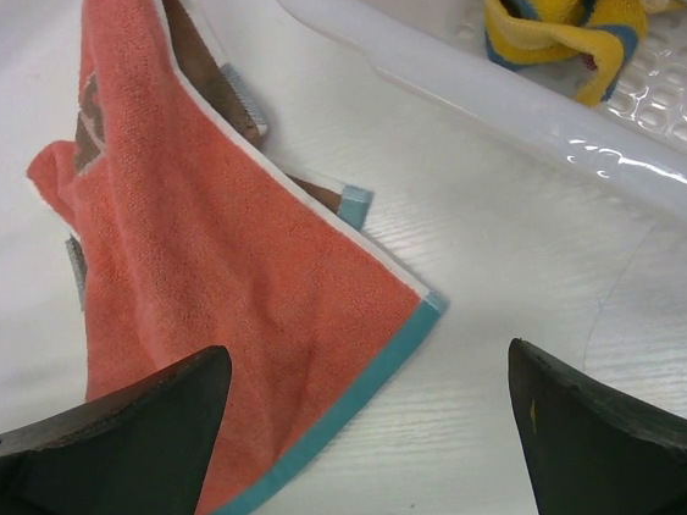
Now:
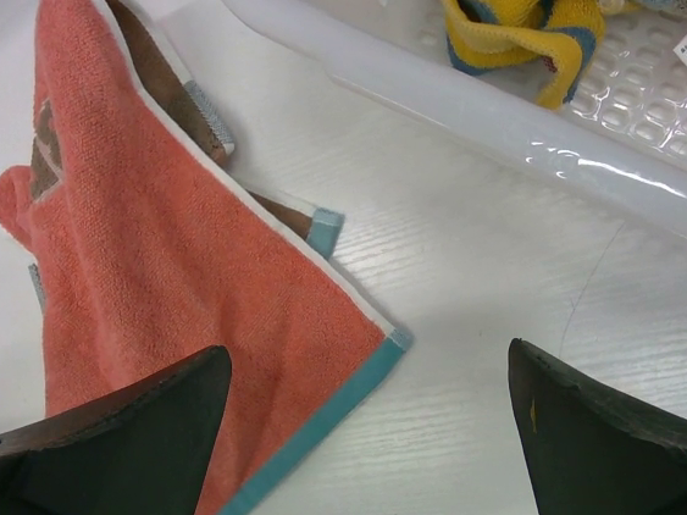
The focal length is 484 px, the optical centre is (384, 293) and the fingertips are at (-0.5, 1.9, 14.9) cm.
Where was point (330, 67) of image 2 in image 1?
[372, 58]
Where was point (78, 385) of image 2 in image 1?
[119, 353]
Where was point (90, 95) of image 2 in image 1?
[135, 69]
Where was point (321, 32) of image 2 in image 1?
[365, 23]
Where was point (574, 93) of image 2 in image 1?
[612, 92]
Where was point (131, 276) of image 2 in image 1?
[167, 247]
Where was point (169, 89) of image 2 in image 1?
[205, 71]
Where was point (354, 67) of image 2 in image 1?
[397, 59]
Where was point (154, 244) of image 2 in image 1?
[189, 217]
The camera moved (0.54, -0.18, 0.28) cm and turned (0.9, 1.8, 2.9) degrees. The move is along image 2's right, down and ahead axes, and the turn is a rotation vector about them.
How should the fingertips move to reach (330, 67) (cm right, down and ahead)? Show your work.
In image 1: (372, 58)
Lens distortion: small, but the shift is too small to rely on once the turn is undone
Depth ≈ 14.7 cm
Right of the camera = (x - centre x) * depth / focal length = (330 - 384) * 14.7 / 484 = -1.6 cm
Down from the camera = (y - centre y) * depth / focal length = (67 - 293) * 14.7 / 484 = -6.9 cm
Offset = (right, down, depth) - fingertips = (-1.6, -6.9, 14.7) - (-0.5, 1.9, 14.9) = (-1.1, -8.8, -0.2) cm
Between the fingers? no
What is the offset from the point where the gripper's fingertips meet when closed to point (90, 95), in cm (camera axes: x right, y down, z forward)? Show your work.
In image 1: (135, 69)
Lens distortion: small
With the camera's turn undone = (135, 69) rotated by (-0.9, -1.8, -2.9) degrees = (106, 88)
Parallax in x = 106 - 90 = 16 px
Pixels from centre = 106 - 384 = -278 px
Depth = (focal length * move right - pixels from centre * move ahead) / parallax = (484 * 0.54 - (-278) * 0.28) / 16 = (261.36 - (-77.84)) / 16 = 339.2 / 16 = 21.2 cm
Right of the camera ≈ -13.0 cm
Down from the camera ≈ -8.8 cm
Offset = (right, down, depth) - fingertips = (-13.0, -8.8, 21.2) - (-0.5, 1.9, 14.9) = (-12.5, -10.7, 6.3) cm
Between the fingers? no
